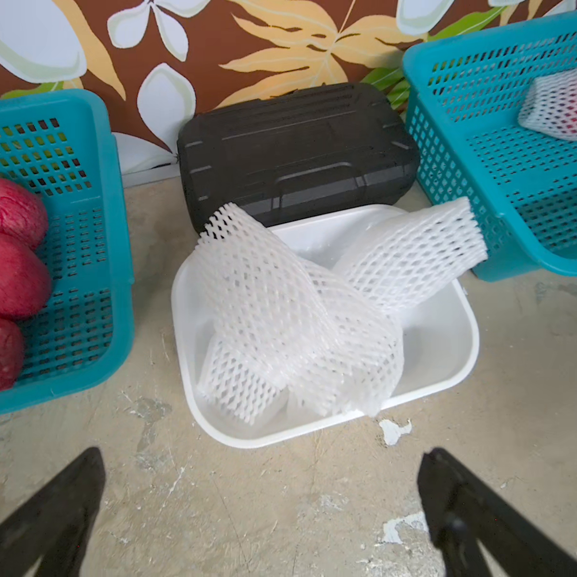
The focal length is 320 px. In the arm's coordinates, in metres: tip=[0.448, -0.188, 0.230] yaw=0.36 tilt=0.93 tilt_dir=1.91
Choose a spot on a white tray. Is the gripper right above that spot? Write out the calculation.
White tray: pixel (441, 327)
Where the gripper would land: (256, 459)
Offset right in the picture ≈ 0.167 m
Offset up in the picture ≈ 0.101 m
Picture right, in the arm's axes = (cos(yaw), sin(yaw)) = (cos(0.36), sin(0.36)) = (0.936, 0.352)
Picture up, in the arm's axes = (-sin(yaw), cos(yaw)) = (-0.352, 0.936)
Move = offset right · picture right + offset up · picture up = 0.167 · (0.936, 0.352) + 0.101 · (-0.352, 0.936) = (0.121, 0.153) m
Target = tip + move = (0.448, -0.188) + (0.121, 0.153) = (0.569, -0.035) m
Distance to move = √(0.121² + 0.153²) = 0.195 m
Lined up (within 0.02 m)? 0.195 ≥ 0.02, so no
